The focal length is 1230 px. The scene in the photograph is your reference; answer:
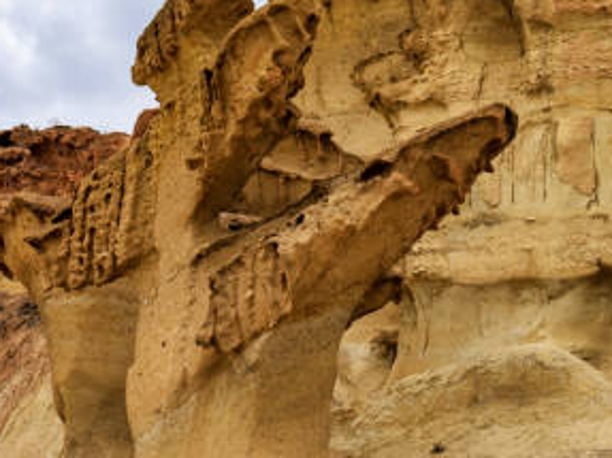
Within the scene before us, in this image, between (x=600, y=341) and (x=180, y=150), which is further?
(x=600, y=341)

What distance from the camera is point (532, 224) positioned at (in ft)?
71.5

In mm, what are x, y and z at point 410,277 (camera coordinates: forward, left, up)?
(22933, -1946, -915)

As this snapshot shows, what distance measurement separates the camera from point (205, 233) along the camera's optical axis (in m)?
15.0

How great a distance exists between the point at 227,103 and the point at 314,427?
149 inches

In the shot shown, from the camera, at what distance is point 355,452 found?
1792cm

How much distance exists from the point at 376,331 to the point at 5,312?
13.5 m

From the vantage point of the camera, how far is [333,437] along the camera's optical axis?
19.0 metres

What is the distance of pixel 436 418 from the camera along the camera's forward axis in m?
18.5

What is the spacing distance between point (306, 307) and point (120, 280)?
3.96 m

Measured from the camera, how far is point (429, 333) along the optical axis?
74.7 ft

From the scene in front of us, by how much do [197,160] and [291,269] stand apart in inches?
94.2

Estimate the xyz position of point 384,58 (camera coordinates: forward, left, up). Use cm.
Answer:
(2623, -168, 366)

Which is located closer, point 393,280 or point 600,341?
point 393,280

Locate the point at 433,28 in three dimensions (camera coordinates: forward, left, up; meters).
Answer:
(24.80, -2.59, 4.09)

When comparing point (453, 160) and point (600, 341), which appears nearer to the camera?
point (453, 160)

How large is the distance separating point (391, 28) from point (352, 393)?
7961mm

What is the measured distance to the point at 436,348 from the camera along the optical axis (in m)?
22.5

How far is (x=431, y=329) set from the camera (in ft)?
74.6

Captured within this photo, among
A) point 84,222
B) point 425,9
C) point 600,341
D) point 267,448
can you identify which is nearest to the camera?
point 267,448

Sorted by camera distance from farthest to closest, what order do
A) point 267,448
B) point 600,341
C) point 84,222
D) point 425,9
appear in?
1. point 425,9
2. point 600,341
3. point 84,222
4. point 267,448

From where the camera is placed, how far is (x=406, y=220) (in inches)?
543

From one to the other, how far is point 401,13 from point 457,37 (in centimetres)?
262
